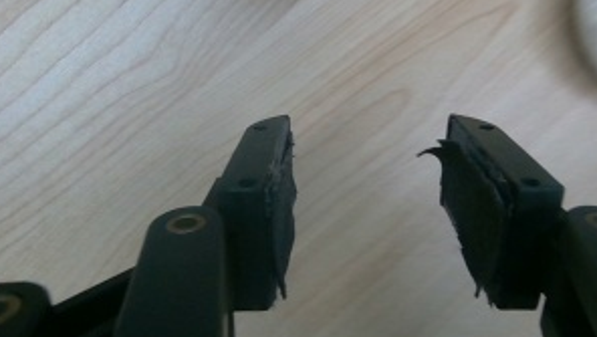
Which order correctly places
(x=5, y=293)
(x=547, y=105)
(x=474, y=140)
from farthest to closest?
1. (x=547, y=105)
2. (x=474, y=140)
3. (x=5, y=293)

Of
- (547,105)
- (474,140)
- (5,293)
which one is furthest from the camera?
(547,105)

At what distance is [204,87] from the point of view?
153 mm

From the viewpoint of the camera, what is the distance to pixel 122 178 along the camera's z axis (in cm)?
15.5

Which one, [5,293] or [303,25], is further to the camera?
[303,25]

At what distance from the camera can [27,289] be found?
0.065 metres

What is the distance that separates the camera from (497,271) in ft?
0.262

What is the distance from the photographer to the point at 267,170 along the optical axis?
0.087 metres

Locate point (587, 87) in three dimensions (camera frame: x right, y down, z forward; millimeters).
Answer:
(105, -29, 149)

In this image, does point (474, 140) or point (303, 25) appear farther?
point (303, 25)

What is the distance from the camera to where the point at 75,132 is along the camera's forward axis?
0.507 feet

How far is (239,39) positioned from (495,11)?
91 millimetres

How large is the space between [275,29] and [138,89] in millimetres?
51

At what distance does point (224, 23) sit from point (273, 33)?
0.055 ft

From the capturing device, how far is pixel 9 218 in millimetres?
156

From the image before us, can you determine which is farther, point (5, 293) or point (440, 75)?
point (440, 75)

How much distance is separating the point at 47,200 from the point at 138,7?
7.3 centimetres

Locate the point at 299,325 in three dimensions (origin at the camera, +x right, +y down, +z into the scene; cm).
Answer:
(0.1, 5.5, 15.5)

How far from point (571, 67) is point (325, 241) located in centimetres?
10.9

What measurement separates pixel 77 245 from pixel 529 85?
0.167 meters

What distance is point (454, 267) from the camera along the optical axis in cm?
15.3

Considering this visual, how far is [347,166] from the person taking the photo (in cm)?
15.3

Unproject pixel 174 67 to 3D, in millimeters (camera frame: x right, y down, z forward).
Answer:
(-42, -35, 153)
